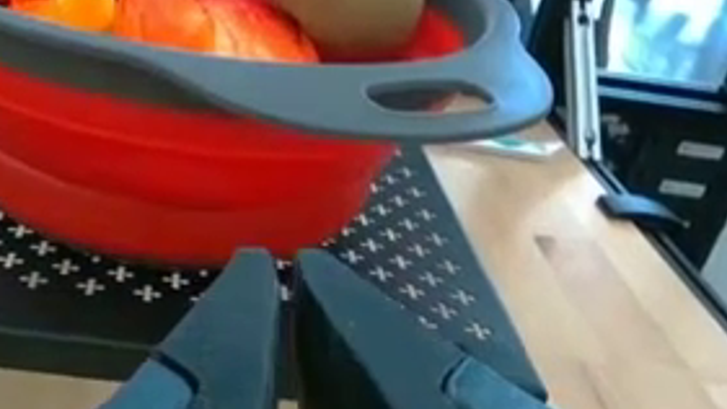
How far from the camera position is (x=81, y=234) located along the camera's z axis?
0.227m

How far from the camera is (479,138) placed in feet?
0.606

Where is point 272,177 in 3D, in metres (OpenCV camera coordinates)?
(-0.024, -0.007, 0.214)

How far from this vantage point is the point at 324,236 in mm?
262

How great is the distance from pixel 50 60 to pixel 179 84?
34mm

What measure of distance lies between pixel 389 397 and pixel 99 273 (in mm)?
185

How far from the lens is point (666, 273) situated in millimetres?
622

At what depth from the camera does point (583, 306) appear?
558 millimetres

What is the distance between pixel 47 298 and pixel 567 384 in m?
0.333

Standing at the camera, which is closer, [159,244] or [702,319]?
[159,244]

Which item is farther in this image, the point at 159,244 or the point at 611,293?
the point at 611,293

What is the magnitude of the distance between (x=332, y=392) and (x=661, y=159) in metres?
0.888

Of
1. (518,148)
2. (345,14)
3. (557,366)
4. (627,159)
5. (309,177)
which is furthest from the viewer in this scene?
(627,159)

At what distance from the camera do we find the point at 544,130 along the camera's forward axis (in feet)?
2.658

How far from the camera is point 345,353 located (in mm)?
80

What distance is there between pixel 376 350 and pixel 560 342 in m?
0.457

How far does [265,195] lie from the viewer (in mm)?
221

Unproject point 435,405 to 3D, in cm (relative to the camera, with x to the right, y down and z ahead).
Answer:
(0.5, 1.6, 7.0)

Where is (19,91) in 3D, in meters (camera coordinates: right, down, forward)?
(-0.081, -0.026, 0.186)

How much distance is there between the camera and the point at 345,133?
0.168m

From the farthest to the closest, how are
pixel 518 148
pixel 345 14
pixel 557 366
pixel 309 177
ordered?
pixel 518 148, pixel 557 366, pixel 345 14, pixel 309 177

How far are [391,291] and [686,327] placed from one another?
1.162 feet

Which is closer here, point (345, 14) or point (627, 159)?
point (345, 14)
